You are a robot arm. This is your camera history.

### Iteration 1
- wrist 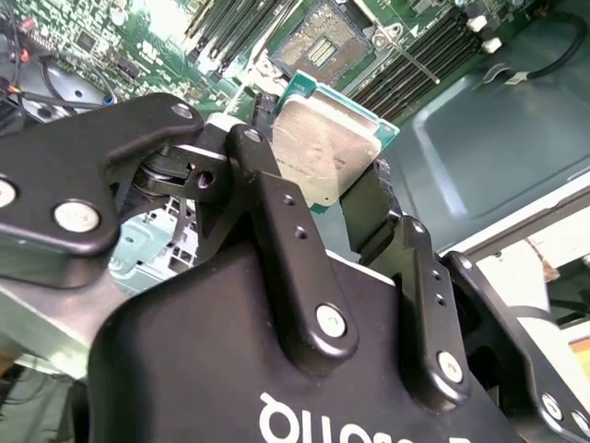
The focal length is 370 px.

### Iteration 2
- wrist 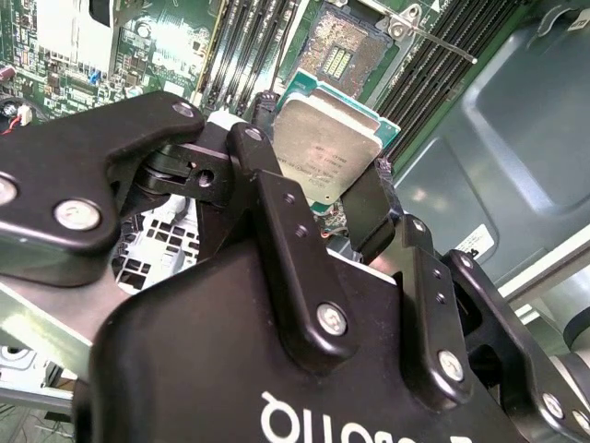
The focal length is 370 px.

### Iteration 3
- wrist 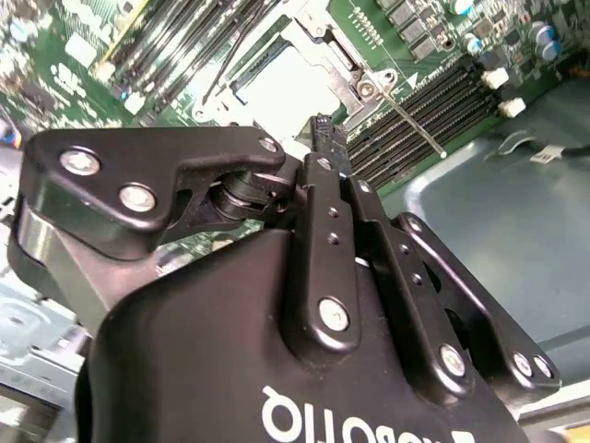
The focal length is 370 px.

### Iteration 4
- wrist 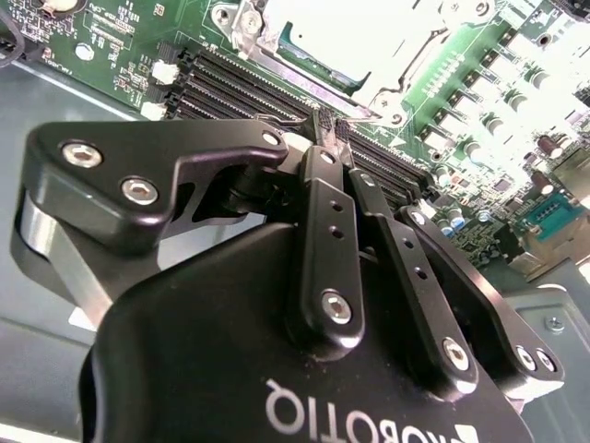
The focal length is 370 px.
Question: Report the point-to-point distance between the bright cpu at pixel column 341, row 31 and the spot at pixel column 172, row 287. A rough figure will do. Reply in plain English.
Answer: The actual distance between the bright cpu at pixel column 341, row 31 and the spot at pixel column 172, row 287 is close to 132 millimeters.

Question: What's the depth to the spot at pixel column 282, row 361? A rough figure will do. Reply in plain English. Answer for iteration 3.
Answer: The spot at pixel column 282, row 361 lies at roughly 64 millimeters from the camera.

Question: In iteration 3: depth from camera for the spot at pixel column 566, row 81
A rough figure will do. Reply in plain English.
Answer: From where the picture was taken, the spot at pixel column 566, row 81 is about 192 millimeters away.

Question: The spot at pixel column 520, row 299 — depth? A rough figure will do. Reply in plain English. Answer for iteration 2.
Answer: The spot at pixel column 520, row 299 is at a depth of 167 millimeters.

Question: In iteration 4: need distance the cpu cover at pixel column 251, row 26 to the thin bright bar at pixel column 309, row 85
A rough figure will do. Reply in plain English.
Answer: The distance of the cpu cover at pixel column 251, row 26 from the thin bright bar at pixel column 309, row 85 is about 36 millimeters.

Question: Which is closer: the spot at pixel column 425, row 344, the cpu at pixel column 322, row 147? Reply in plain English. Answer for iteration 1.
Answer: Between the spot at pixel column 425, row 344 and the cpu at pixel column 322, row 147, the lens is nearest to the spot at pixel column 425, row 344.

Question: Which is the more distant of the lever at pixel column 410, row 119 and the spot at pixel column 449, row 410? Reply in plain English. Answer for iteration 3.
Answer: Seen from the camera, of the lever at pixel column 410, row 119 and the spot at pixel column 449, row 410 the further one is the lever at pixel column 410, row 119.

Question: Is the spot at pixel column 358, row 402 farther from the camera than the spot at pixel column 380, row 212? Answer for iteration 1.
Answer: nope

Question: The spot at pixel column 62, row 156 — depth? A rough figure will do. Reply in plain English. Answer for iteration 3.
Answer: The distance from the camera to the spot at pixel column 62, row 156 is 70 millimeters.

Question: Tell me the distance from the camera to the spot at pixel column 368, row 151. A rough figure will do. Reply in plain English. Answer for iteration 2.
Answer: The range from the camera to the spot at pixel column 368, row 151 is 147 millimeters.

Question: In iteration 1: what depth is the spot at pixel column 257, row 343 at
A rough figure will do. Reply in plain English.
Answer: The z-distance from the camera to the spot at pixel column 257, row 343 is 65 millimeters.

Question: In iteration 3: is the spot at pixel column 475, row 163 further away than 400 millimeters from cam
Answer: nope

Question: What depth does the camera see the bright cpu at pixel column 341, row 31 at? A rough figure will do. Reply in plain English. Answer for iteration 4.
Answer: The estimated depth of the bright cpu at pixel column 341, row 31 from the camera is 152 millimeters.

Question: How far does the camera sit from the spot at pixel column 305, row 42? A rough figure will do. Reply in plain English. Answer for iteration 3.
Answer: The camera sees the spot at pixel column 305, row 42 at a depth of 182 millimeters.

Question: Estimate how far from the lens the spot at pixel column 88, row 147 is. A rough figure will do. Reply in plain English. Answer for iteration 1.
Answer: The z-distance from the camera to the spot at pixel column 88, row 147 is 75 millimeters.

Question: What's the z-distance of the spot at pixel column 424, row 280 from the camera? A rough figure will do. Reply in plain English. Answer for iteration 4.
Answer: The camera sees the spot at pixel column 424, row 280 at a depth of 94 millimeters.

